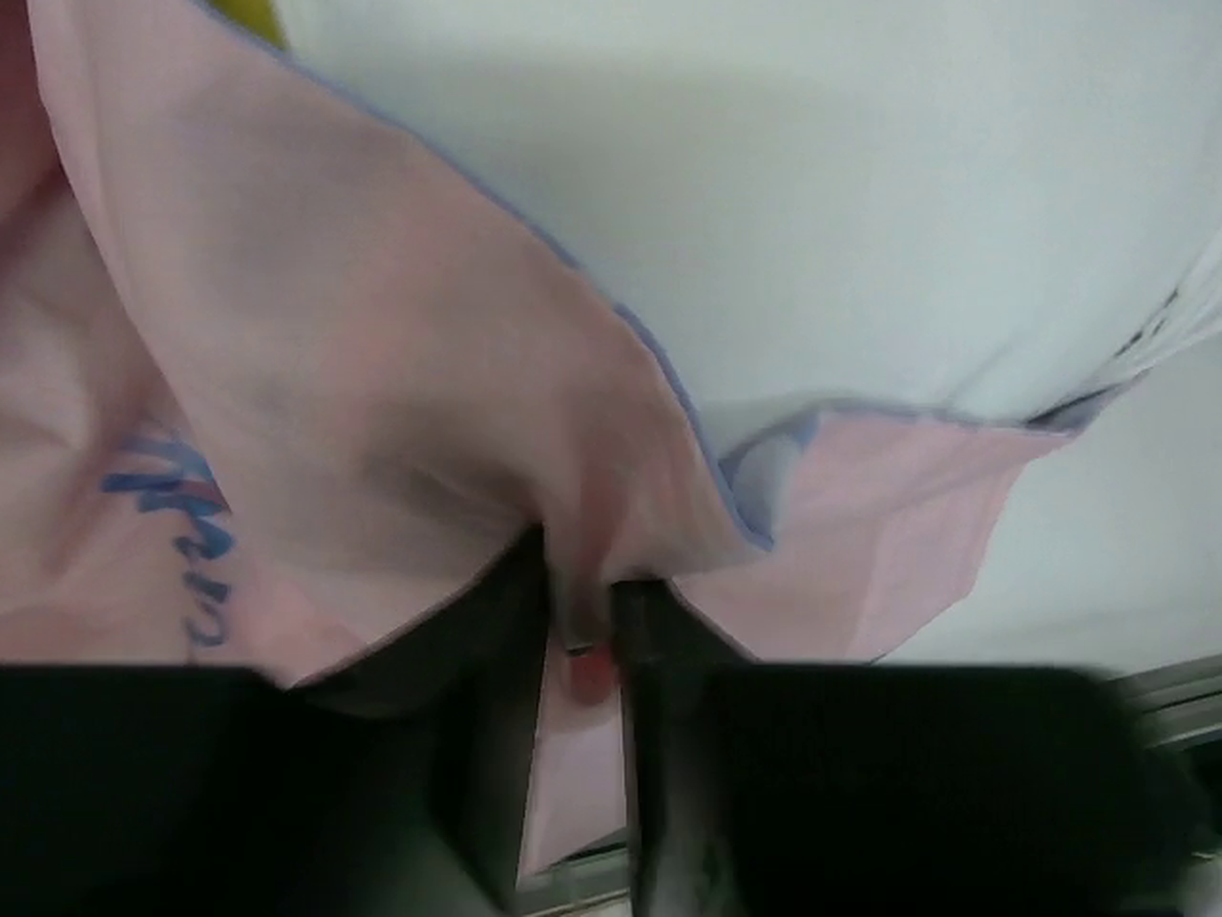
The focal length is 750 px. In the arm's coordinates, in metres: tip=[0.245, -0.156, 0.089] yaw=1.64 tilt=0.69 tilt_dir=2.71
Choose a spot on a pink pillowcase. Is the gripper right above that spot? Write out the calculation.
Pink pillowcase: at (344, 383)
Where the gripper would land: (505, 462)
Gap right in the picture ~ -0.042 m
Gap up in the picture ~ 0.036 m
Picture right, in the arm's axes = (cos(yaw), sin(yaw)) = (cos(1.64), sin(1.64)) = (-0.069, 0.998)
Picture up, in the arm's axes = (-sin(yaw), cos(yaw)) = (-0.998, -0.069)
Move = gap right * picture right + gap up * picture up = -0.042 * (-0.069, 0.998) + 0.036 * (-0.998, -0.069) = (-0.033, -0.044) m
New position = tip + move = (0.245, -0.156) + (-0.033, -0.044) = (0.212, -0.200) m
Distance to move = sqrt((-0.033)**2 + (-0.044)**2) = 0.055 m
Lined up (within 0.02 m)? 0.055 >= 0.02, so no
